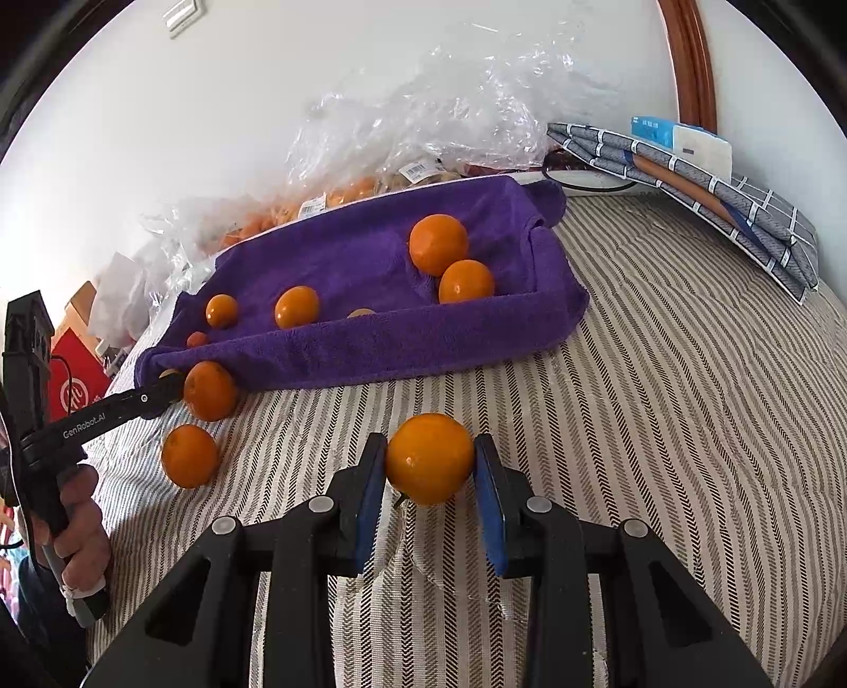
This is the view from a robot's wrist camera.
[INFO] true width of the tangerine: 1 inch
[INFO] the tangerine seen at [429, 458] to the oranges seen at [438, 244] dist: 6 inches
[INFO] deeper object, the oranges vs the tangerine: the oranges
